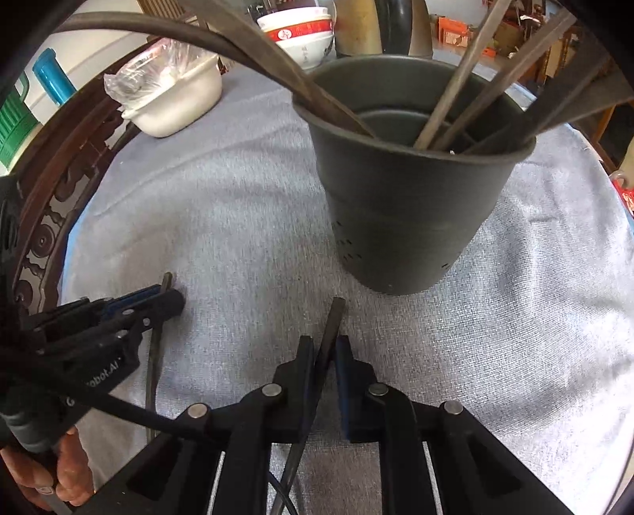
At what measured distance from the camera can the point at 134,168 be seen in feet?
0.880

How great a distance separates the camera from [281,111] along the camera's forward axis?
23.2 cm

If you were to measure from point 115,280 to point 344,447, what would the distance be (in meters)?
0.253

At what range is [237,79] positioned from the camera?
329 millimetres

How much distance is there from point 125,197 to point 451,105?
36.7 centimetres

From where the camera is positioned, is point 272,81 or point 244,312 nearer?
point 244,312

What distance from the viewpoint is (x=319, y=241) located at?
0.155 m

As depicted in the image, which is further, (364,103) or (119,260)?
(119,260)

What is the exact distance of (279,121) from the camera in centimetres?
22.3

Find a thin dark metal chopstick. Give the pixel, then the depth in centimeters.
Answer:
[331,336], 12.9 centimeters

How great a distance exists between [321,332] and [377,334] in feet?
0.101

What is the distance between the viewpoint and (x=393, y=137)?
10.3 cm

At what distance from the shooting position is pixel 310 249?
0.505 ft

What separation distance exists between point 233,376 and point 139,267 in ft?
0.475

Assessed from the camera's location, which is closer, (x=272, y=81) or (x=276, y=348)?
(x=276, y=348)

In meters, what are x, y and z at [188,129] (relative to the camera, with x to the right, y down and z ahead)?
(-0.198, -0.223, 0.272)

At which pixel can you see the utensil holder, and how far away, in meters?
[407,190], 0.056 meters

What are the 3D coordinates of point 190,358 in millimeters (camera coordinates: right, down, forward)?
(-87, 53, 140)

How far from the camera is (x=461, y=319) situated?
4.78 inches
